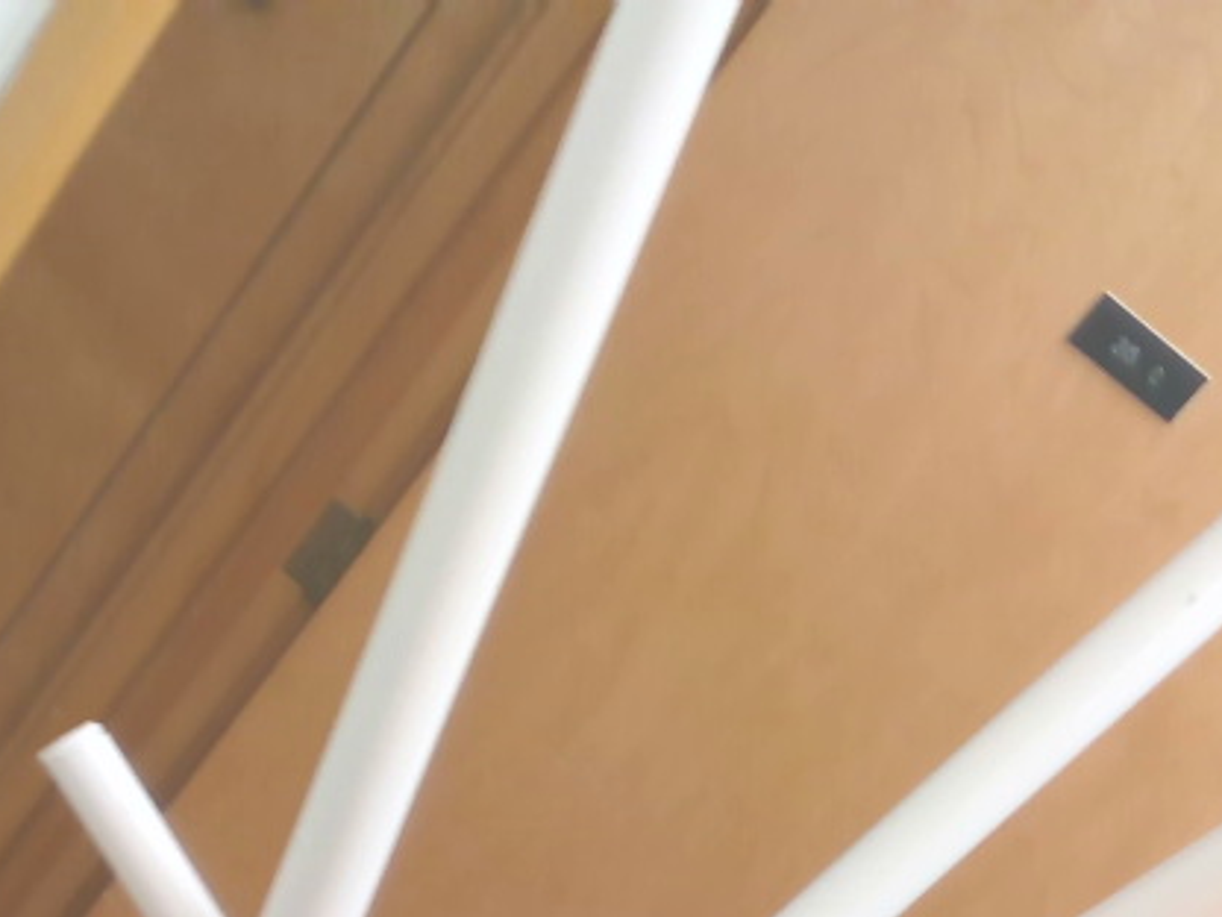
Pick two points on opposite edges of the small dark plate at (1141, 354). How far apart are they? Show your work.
Actual span ≈ 12.1 cm
Opposite edges: (1085, 313), (1187, 401)
Apparent span = sqrt((1187 - 1085)^2 + (401 - 313)^2) = 135 px
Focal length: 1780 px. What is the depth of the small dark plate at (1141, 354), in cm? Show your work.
Distance = focal length * actual span / apparent span = 1780 * 12.1 / 135 = 159.5 cm
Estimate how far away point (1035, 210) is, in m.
1.46
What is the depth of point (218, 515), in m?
1.57
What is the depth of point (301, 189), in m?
1.51
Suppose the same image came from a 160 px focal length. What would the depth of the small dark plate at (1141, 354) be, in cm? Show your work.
Distance = focal length * actual span / apparent span = 160 * 12.1 / 135 = 14.3 cm
